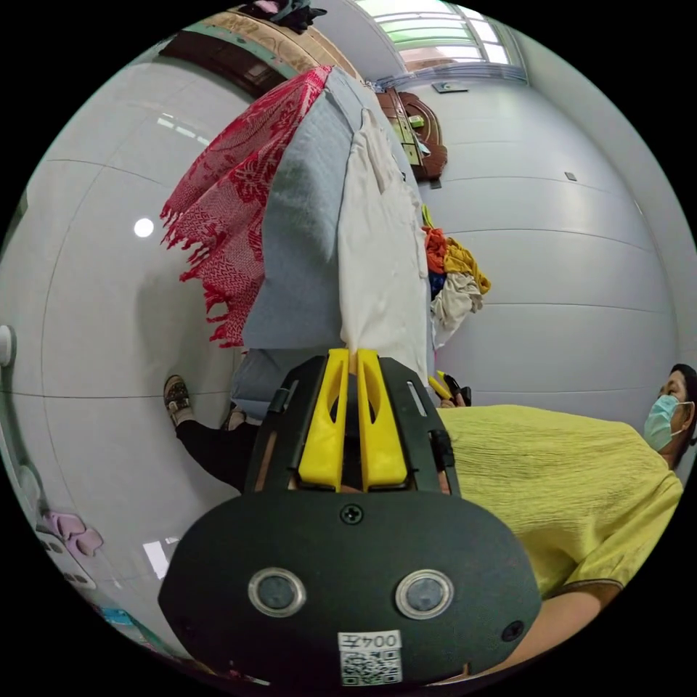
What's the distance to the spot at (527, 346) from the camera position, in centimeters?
144.1 centimeters

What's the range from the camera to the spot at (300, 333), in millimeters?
363 millimeters

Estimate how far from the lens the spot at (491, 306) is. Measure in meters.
1.599 meters

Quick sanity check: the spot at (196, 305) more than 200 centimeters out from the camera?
No

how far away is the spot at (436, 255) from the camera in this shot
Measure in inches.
48.8 inches

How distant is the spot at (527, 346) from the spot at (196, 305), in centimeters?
253.7 centimeters

